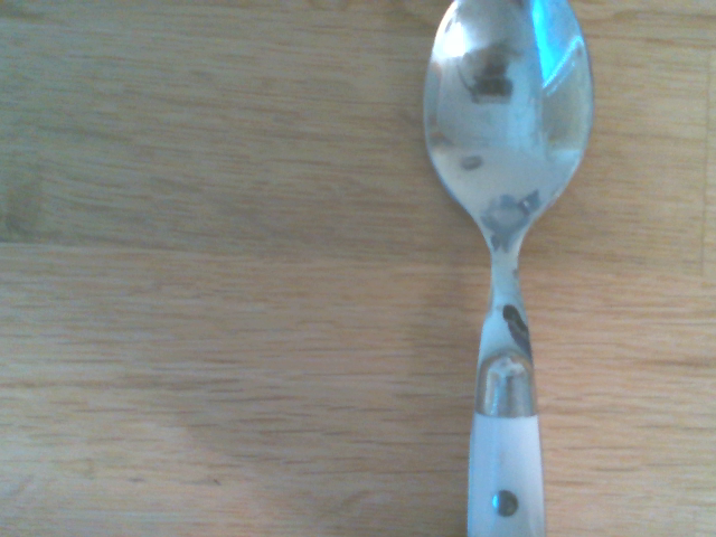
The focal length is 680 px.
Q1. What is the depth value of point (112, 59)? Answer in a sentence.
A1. The depth of point (112, 59) is 15.4cm.

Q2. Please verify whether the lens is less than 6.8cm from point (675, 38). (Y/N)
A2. N.

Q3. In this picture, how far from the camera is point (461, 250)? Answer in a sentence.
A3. Point (461, 250) has a depth from the camera of 15.1cm.

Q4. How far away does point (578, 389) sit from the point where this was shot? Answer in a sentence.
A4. From the lens, point (578, 389) is about 14.9cm away.

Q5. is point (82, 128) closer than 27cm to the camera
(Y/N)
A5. Y.

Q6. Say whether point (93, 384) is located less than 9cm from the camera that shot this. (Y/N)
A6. N.

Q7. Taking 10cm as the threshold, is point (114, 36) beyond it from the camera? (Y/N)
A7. Y.

